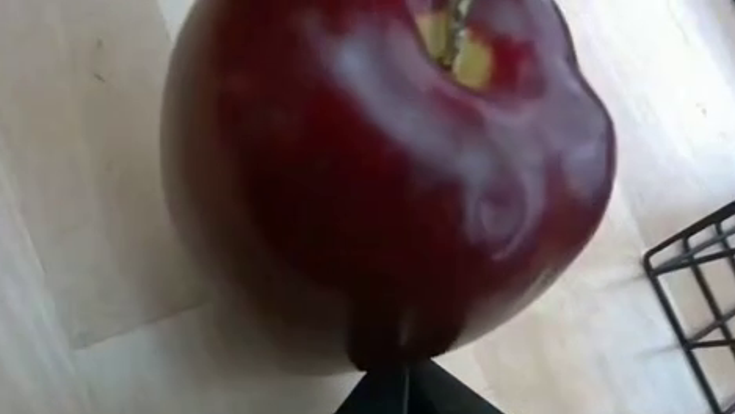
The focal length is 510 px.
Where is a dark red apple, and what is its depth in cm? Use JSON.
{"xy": [391, 141], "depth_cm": 6.2}
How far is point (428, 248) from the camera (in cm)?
6.6
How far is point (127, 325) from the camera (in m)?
0.114
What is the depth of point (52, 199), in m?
0.115
